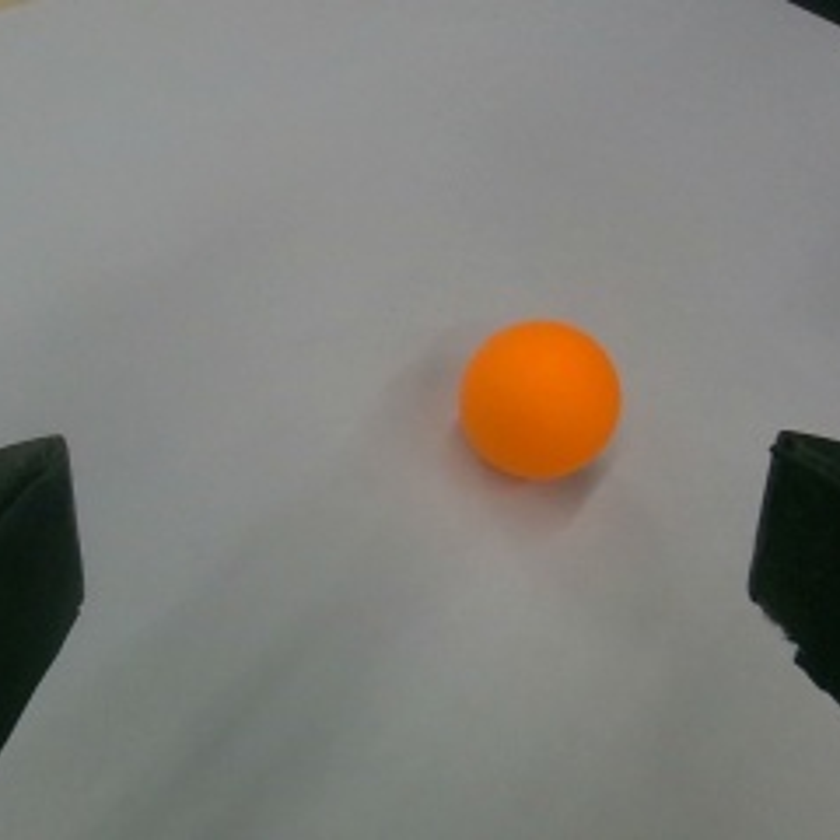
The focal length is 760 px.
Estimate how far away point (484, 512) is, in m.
0.20
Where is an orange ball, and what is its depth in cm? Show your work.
Position in the image: (537, 393)
Edges: (460, 400), (621, 400)
Apparent size = 621 − 460 = 161 px
True size ≈ 3.8 cm
Depth = focal length × true size / apparent size = 760 × 3.8 / 161 = 17.9 cm
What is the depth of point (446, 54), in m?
0.32
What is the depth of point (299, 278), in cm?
23.4
